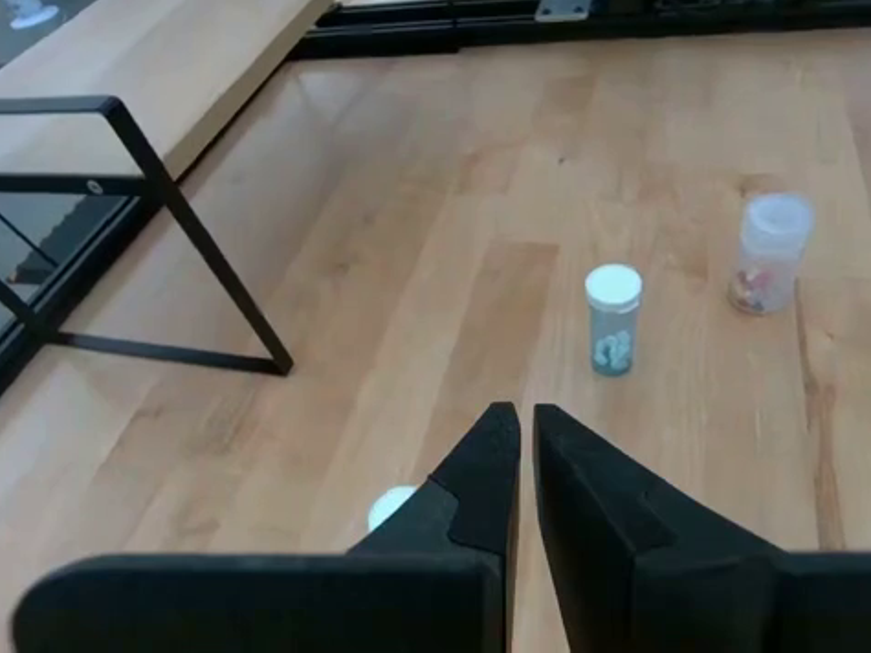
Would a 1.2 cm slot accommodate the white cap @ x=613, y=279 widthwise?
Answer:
No
